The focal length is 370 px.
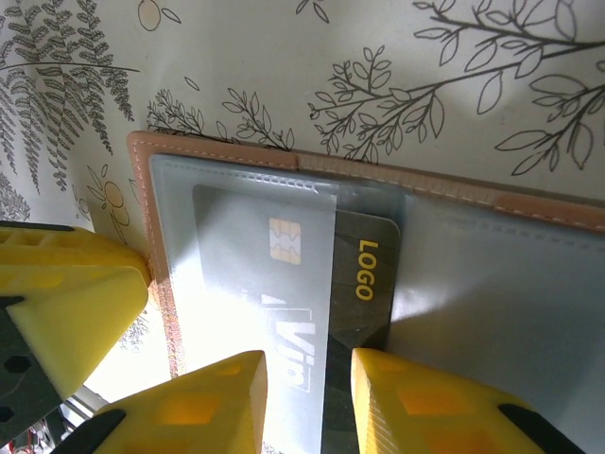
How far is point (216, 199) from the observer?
10.4cm

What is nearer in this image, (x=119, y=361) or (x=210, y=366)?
(x=210, y=366)

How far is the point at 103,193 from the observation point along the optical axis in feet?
0.462

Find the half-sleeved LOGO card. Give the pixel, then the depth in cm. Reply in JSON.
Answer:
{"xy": [364, 285], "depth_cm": 8.7}

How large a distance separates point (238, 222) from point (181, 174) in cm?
2.4

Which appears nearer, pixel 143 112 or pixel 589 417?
pixel 589 417

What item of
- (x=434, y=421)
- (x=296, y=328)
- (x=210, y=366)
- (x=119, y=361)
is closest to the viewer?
(x=434, y=421)

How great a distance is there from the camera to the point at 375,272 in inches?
3.34

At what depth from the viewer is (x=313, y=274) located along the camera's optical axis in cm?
9.4

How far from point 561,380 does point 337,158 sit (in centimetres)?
6.5

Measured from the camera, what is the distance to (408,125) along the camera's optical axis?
0.075 meters

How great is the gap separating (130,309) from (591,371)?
0.129m

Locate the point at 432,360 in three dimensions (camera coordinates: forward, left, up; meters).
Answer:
(0.086, -0.030, -0.031)

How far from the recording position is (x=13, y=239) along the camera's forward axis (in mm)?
134

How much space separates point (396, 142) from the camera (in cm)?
7.8

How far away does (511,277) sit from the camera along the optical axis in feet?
0.232

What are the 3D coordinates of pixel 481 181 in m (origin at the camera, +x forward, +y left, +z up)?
(0.072, -0.035, 0.009)

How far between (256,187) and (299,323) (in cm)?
4.0
